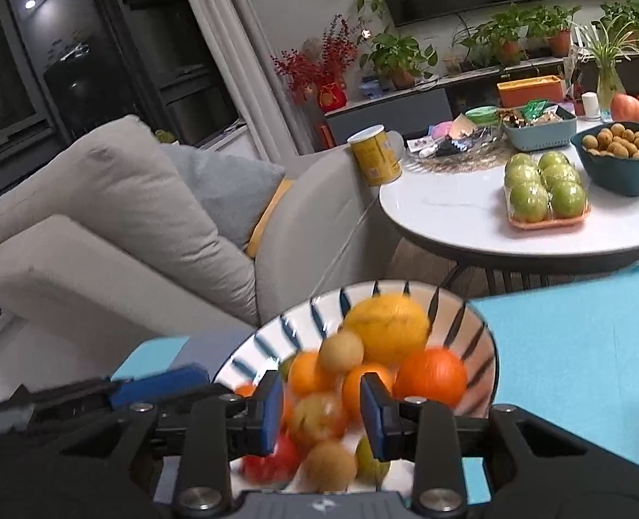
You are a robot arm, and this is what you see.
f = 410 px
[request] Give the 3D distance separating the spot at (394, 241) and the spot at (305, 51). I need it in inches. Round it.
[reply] 64 in
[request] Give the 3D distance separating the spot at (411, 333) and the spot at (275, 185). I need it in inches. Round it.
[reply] 21 in
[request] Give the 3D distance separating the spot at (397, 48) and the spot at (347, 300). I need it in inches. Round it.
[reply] 82 in
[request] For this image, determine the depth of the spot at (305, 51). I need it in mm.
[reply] 2205 mm
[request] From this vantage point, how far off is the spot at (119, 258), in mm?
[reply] 483 mm
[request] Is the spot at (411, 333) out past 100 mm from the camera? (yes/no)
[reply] Yes
